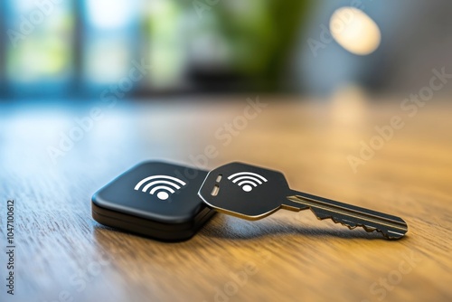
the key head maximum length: 1.0 inches
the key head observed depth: 8.1 inches
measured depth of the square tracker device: 7.8 inches
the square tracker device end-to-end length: 1.4 inches
